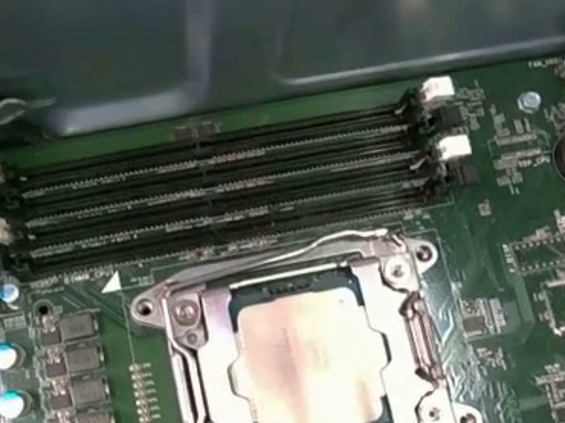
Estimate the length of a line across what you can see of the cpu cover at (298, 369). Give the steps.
Real span ~ 8.3 cm
Edge pixels: (178, 397), (434, 338)
Span in the image = sqrt((434 - 178)**2 + (397 - 338)**2) = 263 px
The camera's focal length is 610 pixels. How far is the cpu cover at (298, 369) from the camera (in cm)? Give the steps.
Distance = focal length * real span / span in the image = 610 * 8.3 / 263 = 19.3 cm
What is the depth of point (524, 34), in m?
0.204
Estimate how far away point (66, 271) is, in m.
0.194
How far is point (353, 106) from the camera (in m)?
0.210
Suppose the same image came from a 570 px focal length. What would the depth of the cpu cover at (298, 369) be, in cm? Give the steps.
Distance = focal length * real span / span in the image = 570 * 8.3 / 263 = 18.0 cm
